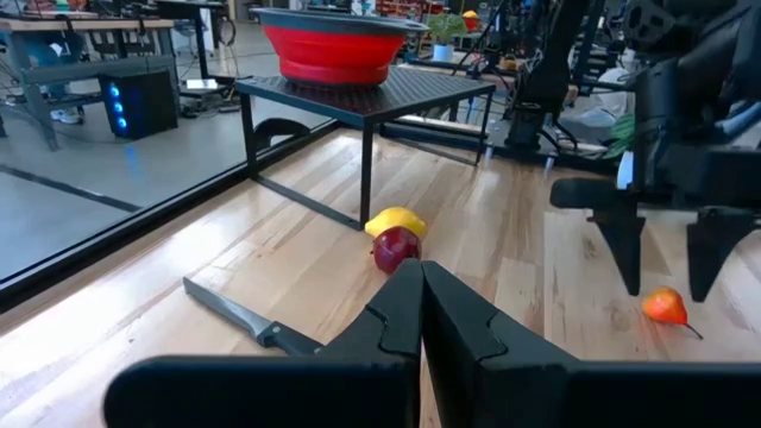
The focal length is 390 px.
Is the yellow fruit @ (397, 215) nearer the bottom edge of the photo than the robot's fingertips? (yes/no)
no

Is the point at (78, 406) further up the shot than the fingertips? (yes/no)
no

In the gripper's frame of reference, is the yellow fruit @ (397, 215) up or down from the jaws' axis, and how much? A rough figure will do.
down 0.09 m

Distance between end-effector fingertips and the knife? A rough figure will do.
0.22 m

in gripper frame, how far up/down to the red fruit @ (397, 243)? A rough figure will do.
down 0.09 m

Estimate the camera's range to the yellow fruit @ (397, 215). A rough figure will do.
0.42 m

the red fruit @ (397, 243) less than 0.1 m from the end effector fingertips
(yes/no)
no

